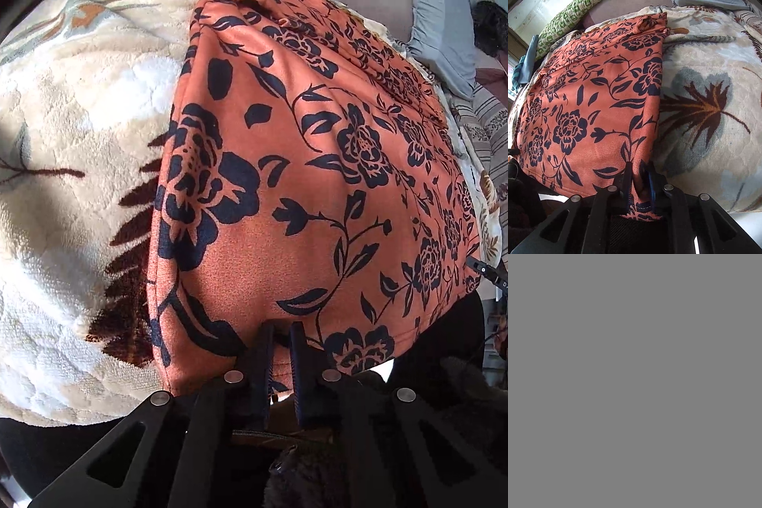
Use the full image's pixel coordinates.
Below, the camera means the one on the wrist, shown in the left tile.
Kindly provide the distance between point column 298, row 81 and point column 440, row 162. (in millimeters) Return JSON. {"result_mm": 229}
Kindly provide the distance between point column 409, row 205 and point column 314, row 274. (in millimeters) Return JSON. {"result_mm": 110}
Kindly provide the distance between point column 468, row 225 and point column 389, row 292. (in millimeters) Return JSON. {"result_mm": 285}
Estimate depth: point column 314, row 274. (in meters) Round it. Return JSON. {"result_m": 0.10}
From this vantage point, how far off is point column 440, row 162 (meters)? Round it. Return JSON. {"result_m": 0.21}
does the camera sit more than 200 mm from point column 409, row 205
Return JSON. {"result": false}
